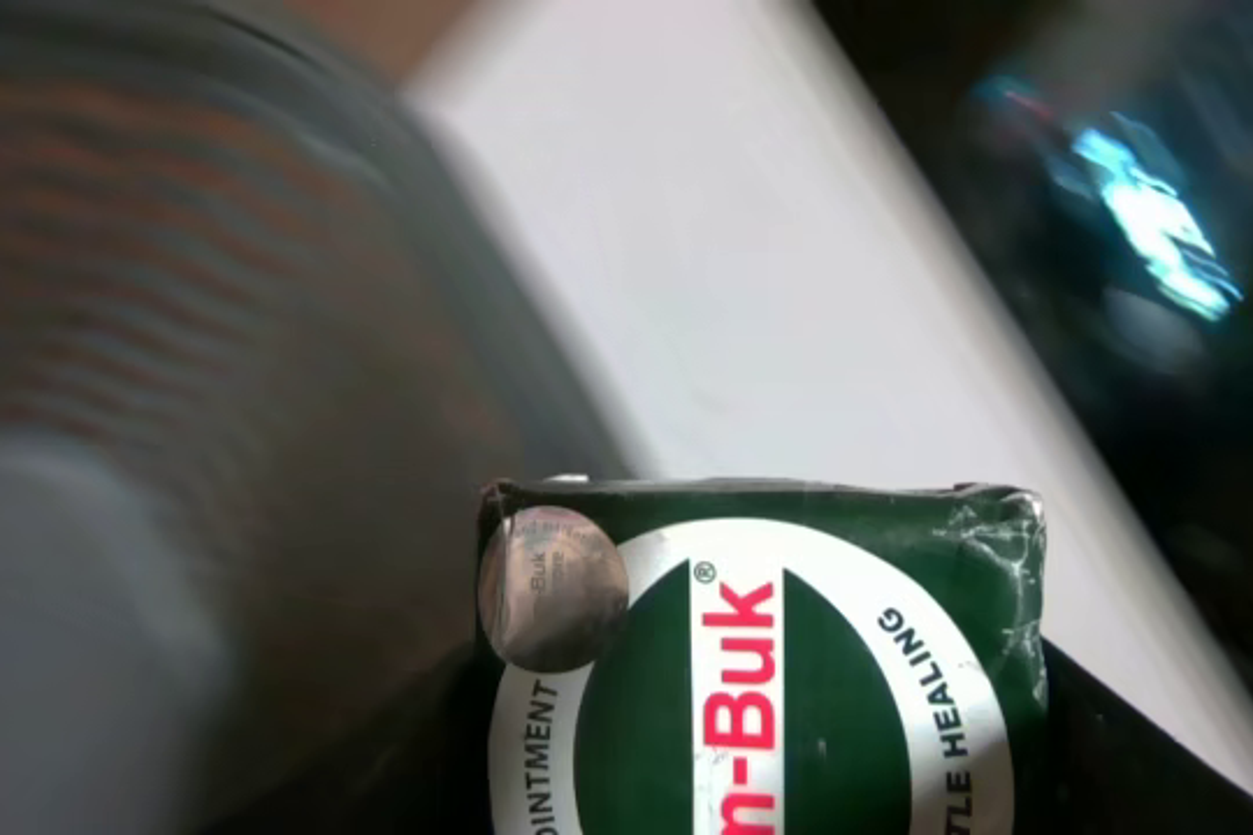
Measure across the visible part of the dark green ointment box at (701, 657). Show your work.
Real size ≈ 5.8 cm
Opposite edges: (481, 657), (1043, 657)
Apparent size = 1043 - 481 = 562 px
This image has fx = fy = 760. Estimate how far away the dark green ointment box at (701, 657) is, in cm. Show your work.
Depth = focal length · real size / apparent size = 760 · 5.8 / 562 = 7.8 cm
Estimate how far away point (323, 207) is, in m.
0.27
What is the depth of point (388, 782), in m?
0.07
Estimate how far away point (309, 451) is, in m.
0.32
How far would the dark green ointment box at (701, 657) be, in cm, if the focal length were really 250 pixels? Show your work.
Depth = focal length · real size / apparent size = 250 · 5.8 / 562 = 2.6 cm
